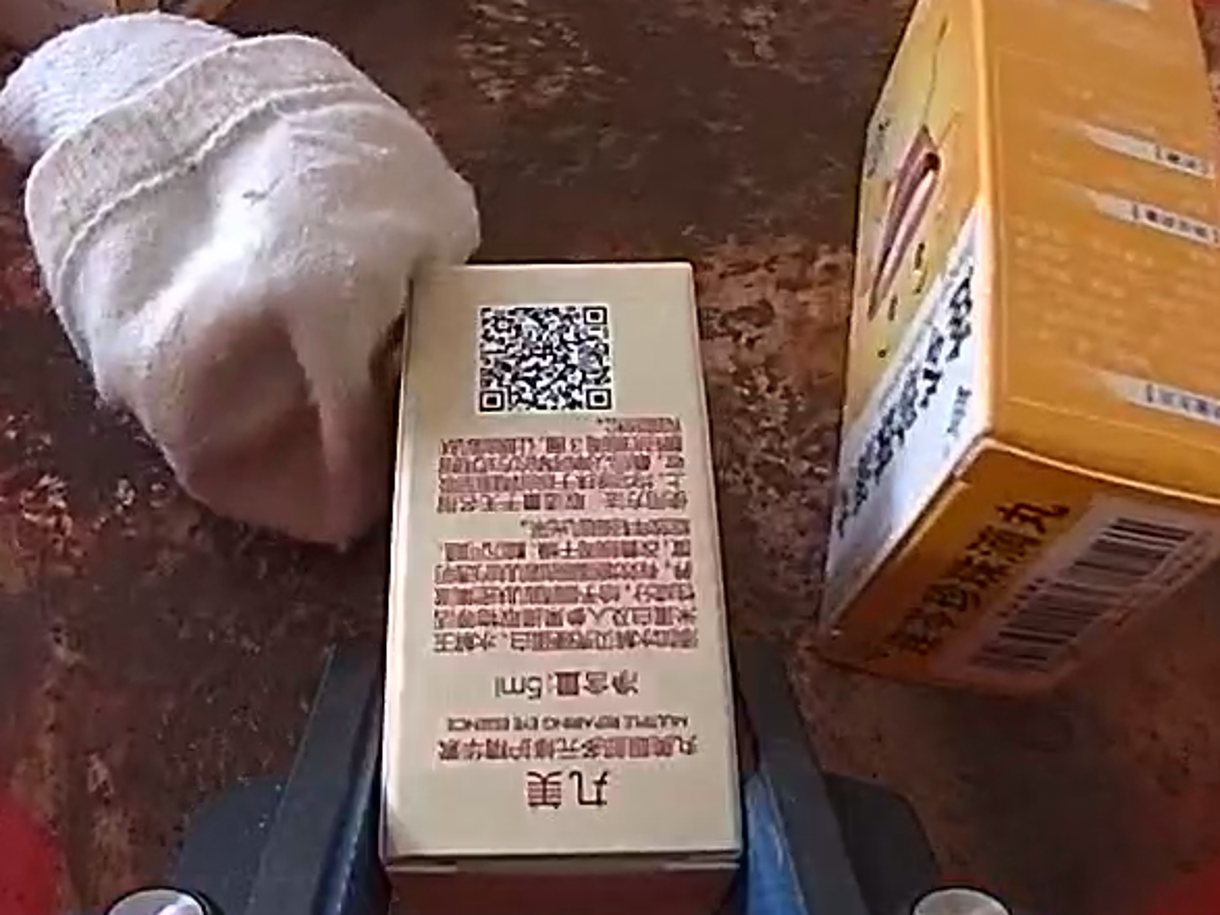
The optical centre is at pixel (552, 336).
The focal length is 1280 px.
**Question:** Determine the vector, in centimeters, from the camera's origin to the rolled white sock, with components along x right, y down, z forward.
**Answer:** (-3.2, -1.2, 12.1)

